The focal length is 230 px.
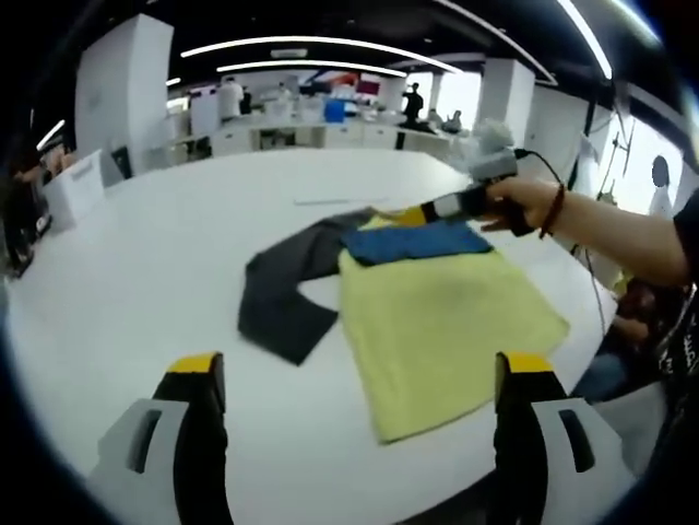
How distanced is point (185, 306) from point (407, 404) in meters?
0.302

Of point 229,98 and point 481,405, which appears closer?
point 481,405

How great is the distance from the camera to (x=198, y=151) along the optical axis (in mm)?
2753

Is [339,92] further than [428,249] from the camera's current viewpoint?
Yes

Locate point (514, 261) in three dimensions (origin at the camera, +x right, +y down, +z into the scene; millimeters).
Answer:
(336, 8, 416)

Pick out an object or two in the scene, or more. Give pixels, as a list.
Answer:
- white table [142, 263]

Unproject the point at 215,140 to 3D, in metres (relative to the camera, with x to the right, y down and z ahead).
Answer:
(-1.347, -1.108, 1.684)

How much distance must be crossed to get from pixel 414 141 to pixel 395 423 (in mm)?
3599

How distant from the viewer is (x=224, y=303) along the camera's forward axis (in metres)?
0.268

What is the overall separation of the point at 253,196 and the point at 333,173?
275 mm

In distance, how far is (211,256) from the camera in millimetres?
335

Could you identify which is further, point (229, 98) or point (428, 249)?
point (229, 98)

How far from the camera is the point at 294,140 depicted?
4143 mm

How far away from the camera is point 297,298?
11.42 inches

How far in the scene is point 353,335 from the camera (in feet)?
0.847

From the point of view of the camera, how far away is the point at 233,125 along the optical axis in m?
1.936

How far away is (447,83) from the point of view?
4308 millimetres

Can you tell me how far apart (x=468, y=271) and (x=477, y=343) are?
0.479 feet
